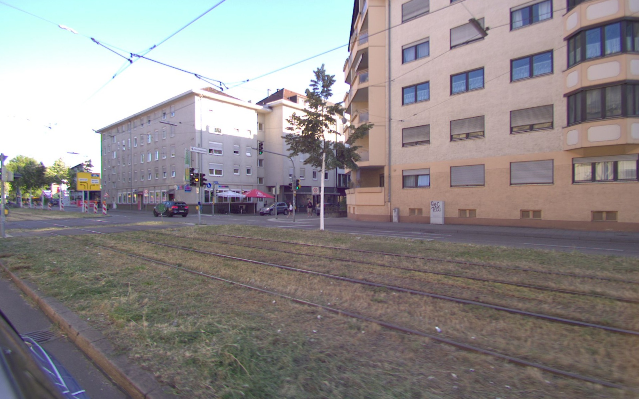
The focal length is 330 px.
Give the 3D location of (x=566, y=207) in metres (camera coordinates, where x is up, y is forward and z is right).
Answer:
(-0.46, 16.57, 12.55)

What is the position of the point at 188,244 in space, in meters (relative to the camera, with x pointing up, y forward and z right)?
(-1.38, 10.30, -3.90)

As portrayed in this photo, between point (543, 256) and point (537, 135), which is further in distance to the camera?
point (537, 135)

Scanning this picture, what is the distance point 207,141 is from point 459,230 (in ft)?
112

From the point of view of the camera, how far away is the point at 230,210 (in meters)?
45.2

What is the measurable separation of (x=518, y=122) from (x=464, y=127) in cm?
283

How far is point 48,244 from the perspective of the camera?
33.0ft

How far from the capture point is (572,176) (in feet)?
53.8

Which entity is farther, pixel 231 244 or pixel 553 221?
pixel 553 221

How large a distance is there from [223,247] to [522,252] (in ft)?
25.9

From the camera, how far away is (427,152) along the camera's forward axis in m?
21.4

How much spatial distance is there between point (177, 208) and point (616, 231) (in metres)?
31.7

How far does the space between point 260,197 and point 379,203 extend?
97.3ft

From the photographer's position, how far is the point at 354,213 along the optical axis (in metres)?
26.2

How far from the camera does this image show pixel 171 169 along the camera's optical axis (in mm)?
45761

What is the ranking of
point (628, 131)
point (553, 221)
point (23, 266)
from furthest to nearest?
point (553, 221), point (628, 131), point (23, 266)

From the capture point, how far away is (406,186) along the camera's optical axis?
22.4 metres

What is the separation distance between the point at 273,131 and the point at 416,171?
31406 mm

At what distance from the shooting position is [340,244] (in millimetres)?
9922

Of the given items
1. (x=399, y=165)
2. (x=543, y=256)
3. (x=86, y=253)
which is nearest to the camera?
(x=543, y=256)

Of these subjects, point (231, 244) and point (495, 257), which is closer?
point (495, 257)

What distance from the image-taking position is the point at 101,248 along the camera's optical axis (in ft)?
31.3

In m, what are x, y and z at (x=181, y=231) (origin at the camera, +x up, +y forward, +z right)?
(-1.41, 14.35, -5.73)
